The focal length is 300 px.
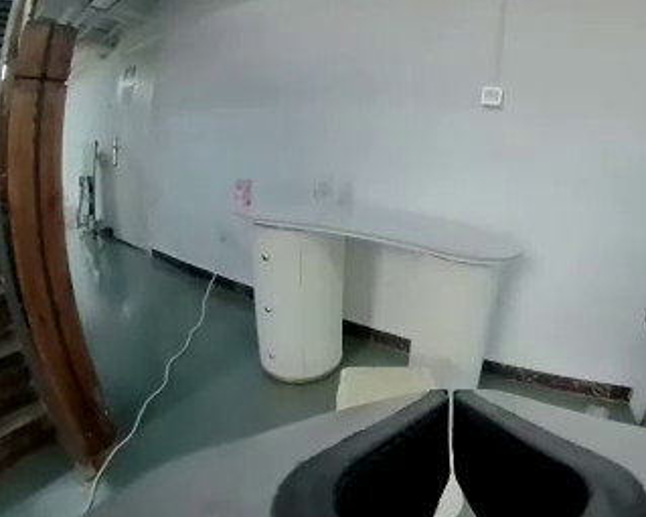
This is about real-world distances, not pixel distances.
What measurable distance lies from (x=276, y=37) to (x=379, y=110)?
899mm

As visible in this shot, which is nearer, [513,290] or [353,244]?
[513,290]

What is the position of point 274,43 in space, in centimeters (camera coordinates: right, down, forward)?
(-37.9, -127.5, 171.3)

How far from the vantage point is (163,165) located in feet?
8.468

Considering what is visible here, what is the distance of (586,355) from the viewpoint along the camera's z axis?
1.019m

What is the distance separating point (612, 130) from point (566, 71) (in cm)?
32.8

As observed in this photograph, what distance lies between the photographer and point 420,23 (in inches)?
46.85

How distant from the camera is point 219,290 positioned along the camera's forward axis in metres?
2.334

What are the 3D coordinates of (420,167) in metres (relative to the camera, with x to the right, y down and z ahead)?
(0.429, -0.427, 1.331)

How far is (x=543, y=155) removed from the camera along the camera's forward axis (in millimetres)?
992

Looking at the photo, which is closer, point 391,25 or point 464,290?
point 464,290

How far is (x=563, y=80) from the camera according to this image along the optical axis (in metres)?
0.870

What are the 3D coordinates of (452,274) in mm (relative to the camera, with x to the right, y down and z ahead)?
(382, 53, 864)

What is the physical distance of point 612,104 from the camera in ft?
2.518

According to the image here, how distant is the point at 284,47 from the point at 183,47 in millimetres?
1167

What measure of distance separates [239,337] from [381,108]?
4.613 ft

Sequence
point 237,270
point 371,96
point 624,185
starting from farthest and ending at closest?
point 237,270, point 371,96, point 624,185

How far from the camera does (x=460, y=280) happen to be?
0.856 m

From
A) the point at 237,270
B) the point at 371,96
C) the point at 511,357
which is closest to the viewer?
the point at 511,357

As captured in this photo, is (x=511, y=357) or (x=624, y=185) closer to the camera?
(x=624, y=185)

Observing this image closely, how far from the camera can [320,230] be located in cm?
105.3

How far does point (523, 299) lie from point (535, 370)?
384 mm

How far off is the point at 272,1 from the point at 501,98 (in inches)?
62.73
